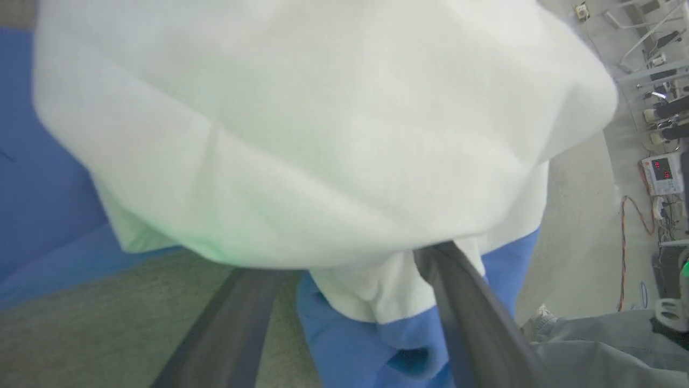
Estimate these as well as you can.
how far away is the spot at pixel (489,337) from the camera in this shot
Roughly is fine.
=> 6cm
